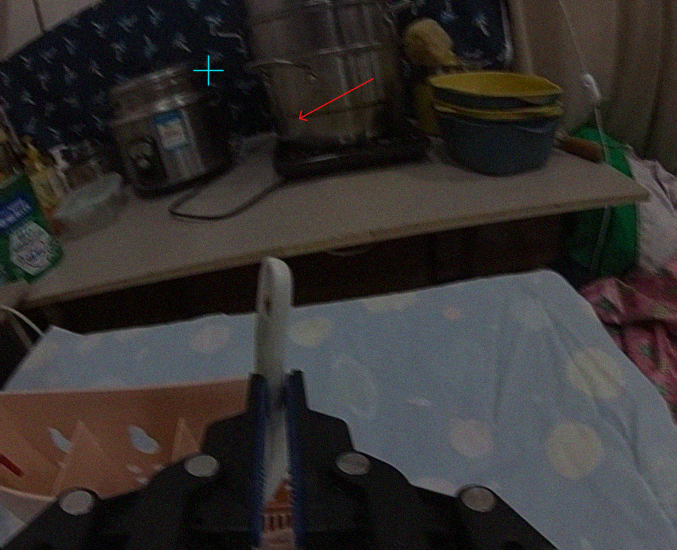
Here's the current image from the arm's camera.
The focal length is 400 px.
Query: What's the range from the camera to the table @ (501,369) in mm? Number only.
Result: 330
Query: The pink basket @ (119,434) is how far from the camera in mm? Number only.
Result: 181
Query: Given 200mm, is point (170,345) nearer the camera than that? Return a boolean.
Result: false
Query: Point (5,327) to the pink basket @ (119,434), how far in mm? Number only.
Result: 549
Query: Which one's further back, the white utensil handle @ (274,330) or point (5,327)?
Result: point (5,327)
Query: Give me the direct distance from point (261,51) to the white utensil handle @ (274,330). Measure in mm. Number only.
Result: 647
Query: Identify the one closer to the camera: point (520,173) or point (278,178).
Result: point (520,173)
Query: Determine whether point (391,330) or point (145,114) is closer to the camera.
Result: point (391,330)
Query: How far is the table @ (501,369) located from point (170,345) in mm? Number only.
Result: 335
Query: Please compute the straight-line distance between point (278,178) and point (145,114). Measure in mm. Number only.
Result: 294
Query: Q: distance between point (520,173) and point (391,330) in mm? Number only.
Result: 403
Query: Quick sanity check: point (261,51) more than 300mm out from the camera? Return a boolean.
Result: true
